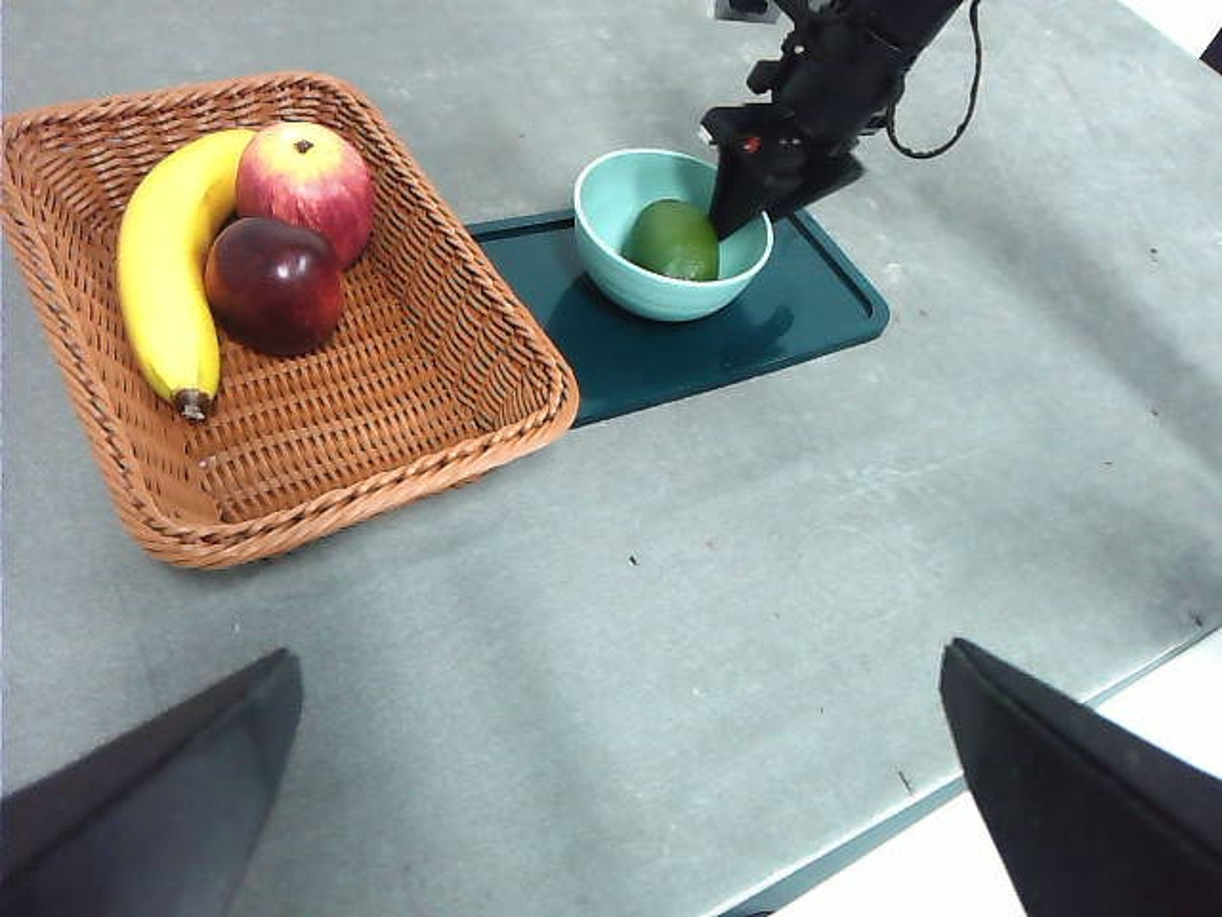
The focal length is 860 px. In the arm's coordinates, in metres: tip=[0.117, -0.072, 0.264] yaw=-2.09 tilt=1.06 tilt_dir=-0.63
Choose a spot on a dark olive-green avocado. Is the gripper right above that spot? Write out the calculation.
Dark olive-green avocado: at (673, 237)
Spot straight below the gripper: below the picture
Offset right in the picture ≈ 0.063 m
Offset up in the picture ≈ 0.369 m
Picture right, in the arm's axes = (cos(yaw), sin(yaw)) = (cos(-2.09), sin(-2.09)) = (-0.496, -0.868)
Picture up, in the arm's axes = (-sin(yaw), cos(yaw)) = (0.868, -0.496)
Move = offset right × picture right + offset up × picture up = 0.063 × (-0.496, -0.868) + 0.369 × (0.868, -0.496) = (0.289, -0.238) m
New position = tip + move = (0.117, -0.072) + (0.289, -0.238) = (0.406, -0.310) m
Length of the move = √(0.289² + (-0.238)²) = 0.374 m
Lined up (within 0.02 m)? 0.374 ≥ 0.02, so no
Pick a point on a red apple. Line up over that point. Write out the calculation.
Red apple: at (302, 172)
Spot straight below the gripper: below the picture
Offset right in the picture ≈ -0.133 m
Offset up in the picture ≈ 0.328 m
Picture right, in the arm's axes = (cos(yaw), sin(yaw)) = (cos(-2.09), sin(-2.09)) = (-0.496, -0.868)
Picture up, in the arm's axes = (-sin(yaw), cos(yaw)) = (0.868, -0.496)
Move = offset right × picture right + offset up × picture up = -0.133 × (-0.496, -0.868) + 0.328 × (0.868, -0.496) = (0.351, -0.047) m
New position = tip + move = (0.117, -0.072) + (0.351, -0.047) = (0.468, -0.119) m
Length of the move = √(0.351² + (-0.047)²) = 0.354 m
Already lined up (within 0.02 m)? 0.354 ≥ 0.02, so no
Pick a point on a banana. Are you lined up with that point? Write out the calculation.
Banana: at (159, 268)
Spot straight below the gripper: below the picture
Offset right in the picture ≈ -0.187 m
Offset up in the picture ≈ 0.273 m
Picture right, in the arm's axes = (cos(yaw), sin(yaw)) = (cos(-2.09), sin(-2.09)) = (-0.496, -0.868)
Picture up, in the arm's axes = (-sin(yaw), cos(yaw)) = (0.868, -0.496)
Move = offset right × picture right + offset up × picture up = -0.187 × (-0.496, -0.868) + 0.273 × (0.868, -0.496) = (0.330, 0.027) m
New position = tip + move = (0.117, -0.072) + (0.330, 0.027) = (0.447, -0.045) m
Length of the move = √(0.330² + 0.027²) = 0.331 m
Lined up (within 0.02 m)? 0.331 ≥ 0.02, so no
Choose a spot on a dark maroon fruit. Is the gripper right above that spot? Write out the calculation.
Dark maroon fruit: at (273, 285)
Spot straight below the gripper: below the picture
Offset right in the picture ≈ -0.134 m
Offset up in the picture ≈ 0.267 m
Picture right, in the arm's axes = (cos(yaw), sin(yaw)) = (cos(-2.09), sin(-2.09)) = (-0.496, -0.868)
Picture up, in the arm's axes = (-sin(yaw), cos(yaw)) = (0.868, -0.496)
Move = offset right × picture right + offset up × picture up = -0.134 × (-0.496, -0.868) + 0.267 × (0.868, -0.496) = (0.298, -0.016) m
New position = tip + move = (0.117, -0.072) + (0.298, -0.016) = (0.415, -0.088) m
Length of the move = √(0.298² + (-0.016)²) = 0.298 m
Lined up (within 0.02 m)? 0.298 ≥ 0.02, so no
